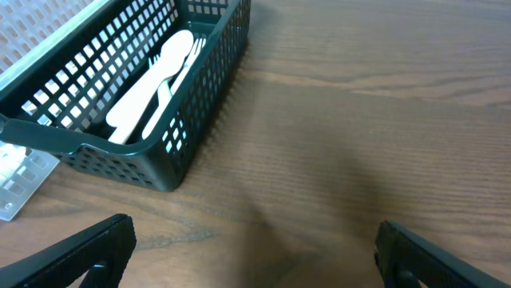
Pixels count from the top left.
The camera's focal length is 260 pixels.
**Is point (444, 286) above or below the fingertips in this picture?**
In the picture, point (444, 286) is below the fingertips.

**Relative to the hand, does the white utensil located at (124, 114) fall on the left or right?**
Left, no doubt.

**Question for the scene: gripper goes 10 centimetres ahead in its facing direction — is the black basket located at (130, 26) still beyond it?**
Yes.

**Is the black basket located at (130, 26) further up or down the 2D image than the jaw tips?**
The black basket located at (130, 26) is further up in the 2D image.

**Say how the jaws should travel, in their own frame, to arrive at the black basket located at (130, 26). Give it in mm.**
It's 138 millimetres left, 70 millimetres up and 241 millimetres forward.

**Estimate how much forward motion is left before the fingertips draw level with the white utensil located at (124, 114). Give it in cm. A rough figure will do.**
18 centimetres along the approach axis.

